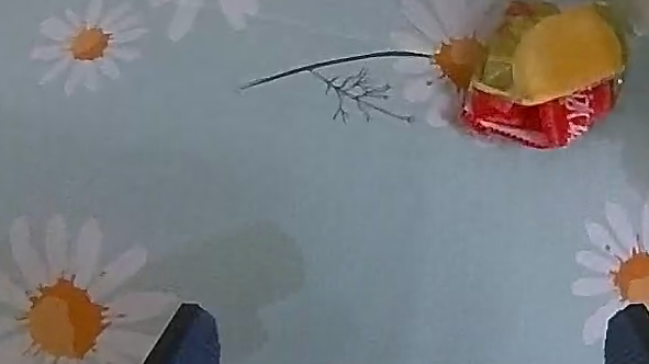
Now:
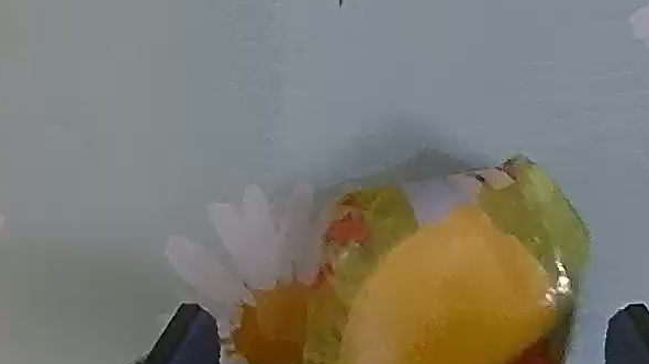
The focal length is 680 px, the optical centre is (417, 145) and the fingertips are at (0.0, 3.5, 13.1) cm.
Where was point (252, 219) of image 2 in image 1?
[453, 2]
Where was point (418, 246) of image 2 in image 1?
[560, 19]
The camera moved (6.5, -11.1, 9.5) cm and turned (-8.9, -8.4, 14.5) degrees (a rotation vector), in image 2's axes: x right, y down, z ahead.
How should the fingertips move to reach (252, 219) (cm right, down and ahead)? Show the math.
Same point in image 1: (453, 2)
Lens distortion: small
Corrected for the turn = (453, 2) rotated by (8.9, 8.4, -14.5) degrees = (504, -133)
Shift in y = -133 - 219 = -352 px
Pixels from centre = -133 - 145 = -278 px
Depth = (focal length * move down - pixels from centre * move ahead) / shift = (680 * (-11.1) - (-278) * 9.5) / (-352) = (-7548 - (-2641)) / (-352) = -4907 / (-352) = 13.9 cm
Right of the camera: about -3.5 cm
Down from the camera: about 1.6 cm
From the fingertips = (right, down, depth) - fingertips = (-3.5, 1.6, 13.9) - (0.0, 3.5, 13.1) = (-3.5, -1.9, 0.8) cm
Between the fingers? maybe
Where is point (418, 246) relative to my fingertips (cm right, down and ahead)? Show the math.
Same point in image 1: (560, 19)
Lens distortion: small
Corrected for the turn = (560, 19) rotated by (8.9, 8.4, -14.5) degrees = (623, -150)
Shift in y = -150 - 246 = -396 px
Pixels from centre = -150 - 145 = -295 px
Depth = (focal length * move down - pixels from centre * move ahead) / shift = (680 * (-11.1) - (-295) * 9.5) / (-396) = (-7548 - (-2802.5)) / (-396) = -4745.5 / (-396) = 12.0 cm
Right of the camera = (x - centre x) * depth / focal length = (418 - 417) * 12.0 / 680 = 0.0 cm
Down from the camera = (y - centre y) * depth / focal length = (246 - 145) * 12.0 / 680 = 1.8 cm
From the fingertips = (right, down, depth) - fingertips = (0.0, 1.8, 12.0) - (0.0, 3.5, 13.1) = (0.0, -1.7, -1.1) cm
Between the fingers? no
